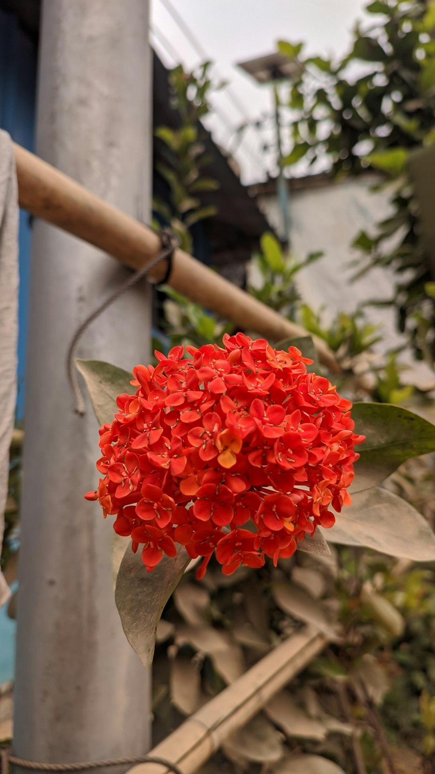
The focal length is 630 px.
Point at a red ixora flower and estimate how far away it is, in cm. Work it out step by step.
Location: (227, 453)
Opposite edges: (85, 495), (352, 423)
Size in the image = sqrt((352 - 85)^2 + (495 - 423)^2) = 277 px
Actual size ≈ 11.1 cm
Depth = focal length * actual size / size in the image = 630 * 11.1 / 277 = 25.2 cm
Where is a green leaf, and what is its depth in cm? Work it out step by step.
Location: (145, 597)
Opposite edges: (144, 665), (164, 556)
Size in the image = sqrt((164 - 144)^2 + (665 - 556)^2) = 111 px
Actual size ≈ 4.5 cm
Depth = focal length * actual size / size in the image = 630 * 4.5 / 111 = 25.5 cm
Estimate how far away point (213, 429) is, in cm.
24.4
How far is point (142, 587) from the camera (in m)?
0.257
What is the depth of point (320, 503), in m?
0.255
